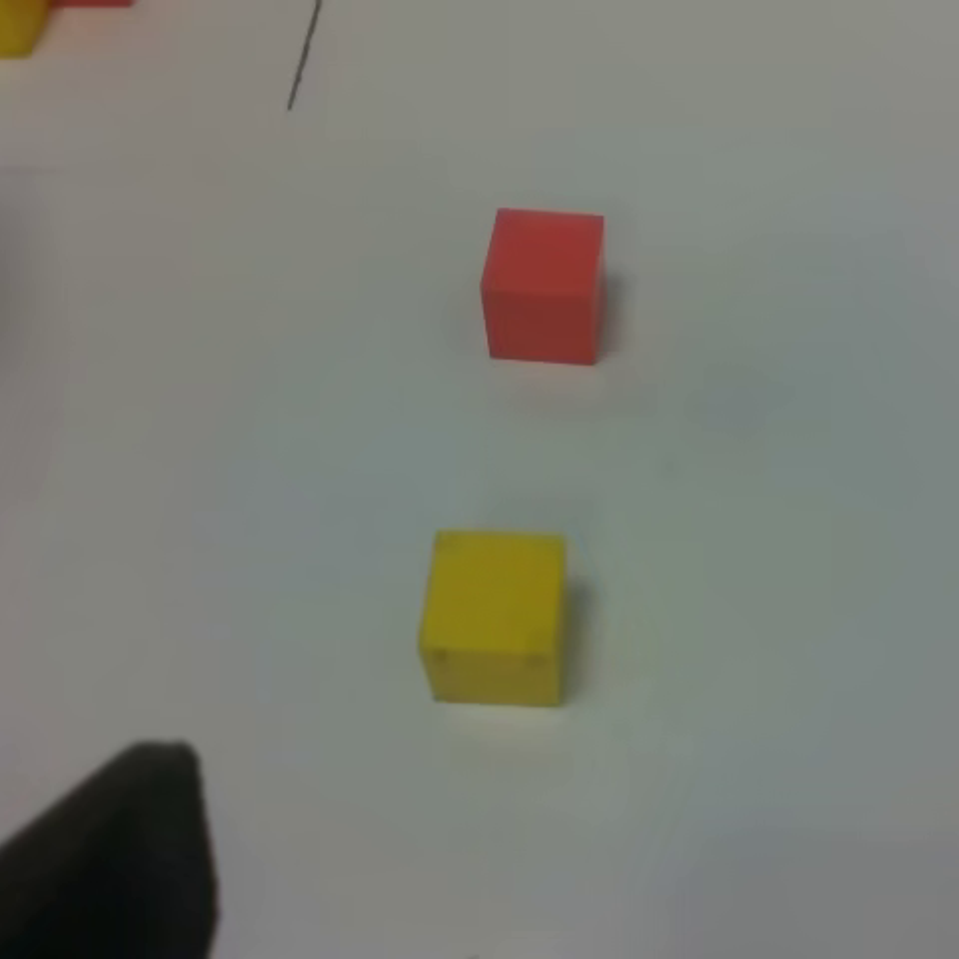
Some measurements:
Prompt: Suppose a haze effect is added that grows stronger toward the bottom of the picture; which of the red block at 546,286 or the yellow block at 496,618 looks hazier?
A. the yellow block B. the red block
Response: A

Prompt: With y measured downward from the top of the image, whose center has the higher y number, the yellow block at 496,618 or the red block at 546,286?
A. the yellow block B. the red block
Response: A

